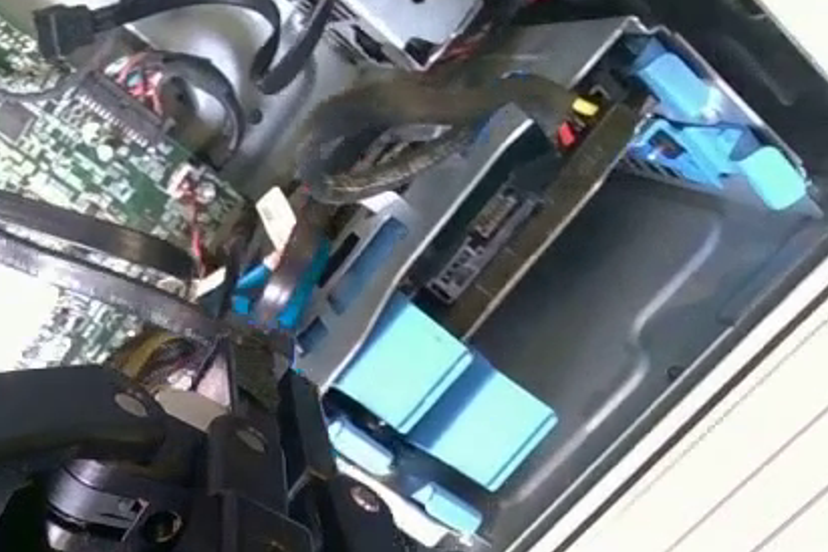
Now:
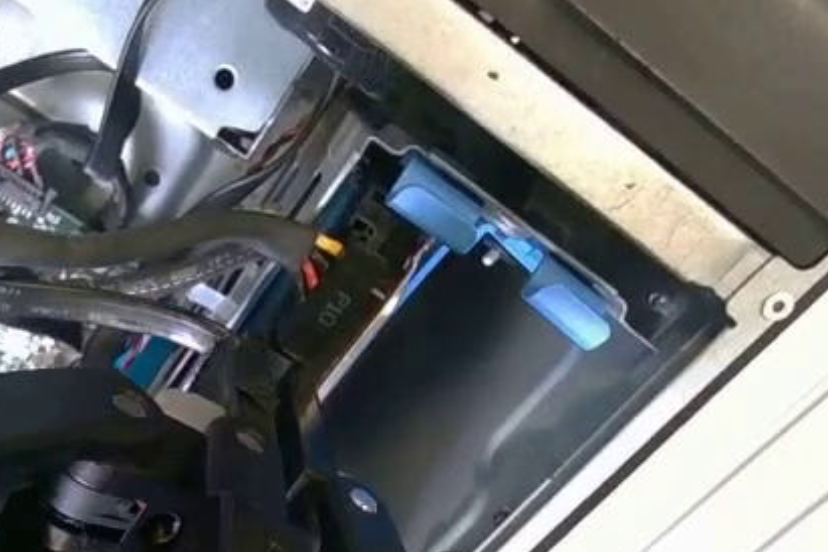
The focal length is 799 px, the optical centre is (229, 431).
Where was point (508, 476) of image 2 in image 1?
[666, 345]
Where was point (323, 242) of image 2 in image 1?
[579, 105]
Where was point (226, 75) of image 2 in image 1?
out of view
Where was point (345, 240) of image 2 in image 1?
[598, 106]
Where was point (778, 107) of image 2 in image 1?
out of view
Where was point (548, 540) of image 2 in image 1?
[735, 377]
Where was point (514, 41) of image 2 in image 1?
out of view
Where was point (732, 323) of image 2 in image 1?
out of view
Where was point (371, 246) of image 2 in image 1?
[616, 114]
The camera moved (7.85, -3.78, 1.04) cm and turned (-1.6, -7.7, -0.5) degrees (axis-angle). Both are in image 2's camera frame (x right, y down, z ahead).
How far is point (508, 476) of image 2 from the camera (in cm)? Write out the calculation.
Same point in image 1: (666, 345)
Lens distortion: small
Corrected for the turn = (666, 345) rotated by (1.6, 7.7, 0.5) degrees = (820, 318)
Shift in x = 820 - 508 = 312 px
Pixels from centre = 820 - 229 = 591 px
Depth = (focal length * move right - pixels from centre * move ahead) / shift = (799 * 7.85 - 591 * 1.04) / 312 = (6272.15 - 614.64) / 312 = 5657.51 / 312 = 18.1 cm
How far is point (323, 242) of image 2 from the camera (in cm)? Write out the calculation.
Same point in image 1: (579, 105)
Lens distortion: small
Corrected for the turn = (579, 105) rotated by (1.6, 7.7, 0.5) degrees = (725, 57)
Shift in x = 725 - 323 = 402 px
Pixels from centre = 725 - 229 = 496 px
Depth = (focal length * move right - pixels from centre * move ahead) / shift = (799 * 7.85 - 496 * 1.04) / 402 = (6272.15 - 515.84) / 402 = 5756.31 / 402 = 14.3 cm
